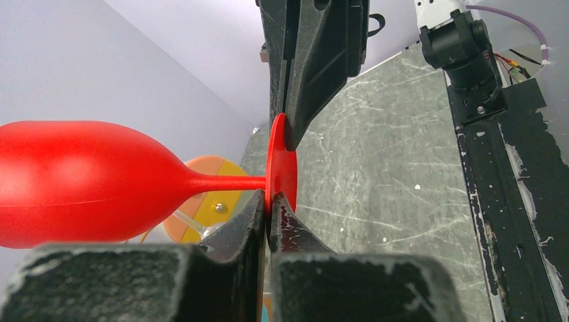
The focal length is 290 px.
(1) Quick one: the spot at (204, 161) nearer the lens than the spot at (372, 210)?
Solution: nope
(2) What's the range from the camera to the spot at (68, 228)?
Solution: ~0.147 m
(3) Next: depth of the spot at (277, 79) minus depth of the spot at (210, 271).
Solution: ~0.123 m
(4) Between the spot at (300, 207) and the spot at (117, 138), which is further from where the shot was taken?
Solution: the spot at (300, 207)
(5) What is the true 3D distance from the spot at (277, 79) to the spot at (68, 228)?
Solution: ~0.135 m
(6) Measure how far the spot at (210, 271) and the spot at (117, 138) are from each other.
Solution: ~0.142 m
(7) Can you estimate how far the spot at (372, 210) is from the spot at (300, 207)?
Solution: ~0.194 m
